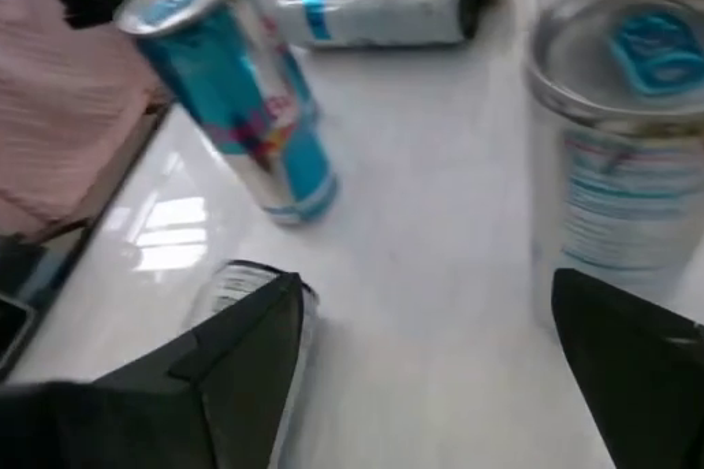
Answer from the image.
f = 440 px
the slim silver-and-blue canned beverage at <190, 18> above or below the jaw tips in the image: Above.
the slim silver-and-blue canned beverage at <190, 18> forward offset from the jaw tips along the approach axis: 9.0 cm.
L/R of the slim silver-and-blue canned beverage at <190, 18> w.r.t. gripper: Left.
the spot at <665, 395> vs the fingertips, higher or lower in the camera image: Lower.
